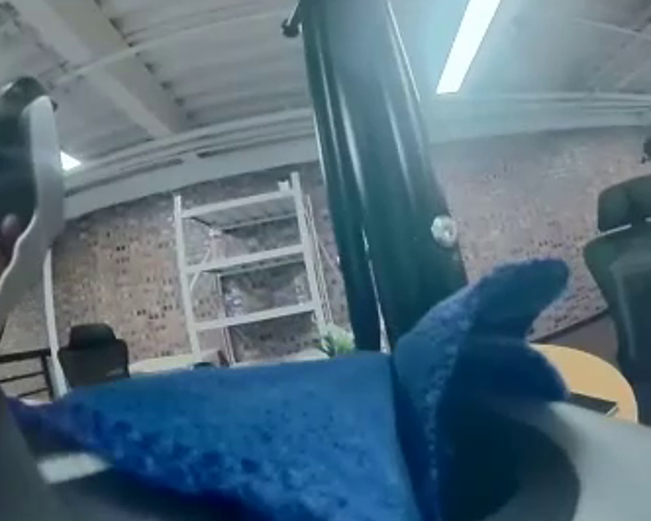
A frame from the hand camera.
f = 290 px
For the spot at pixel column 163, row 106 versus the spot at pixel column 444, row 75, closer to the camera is the spot at pixel column 444, row 75.
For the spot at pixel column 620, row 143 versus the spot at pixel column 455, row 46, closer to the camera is the spot at pixel column 455, row 46.
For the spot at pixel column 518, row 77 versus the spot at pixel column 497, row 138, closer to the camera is the spot at pixel column 518, row 77.
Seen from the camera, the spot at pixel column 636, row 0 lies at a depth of 3.5 ft.
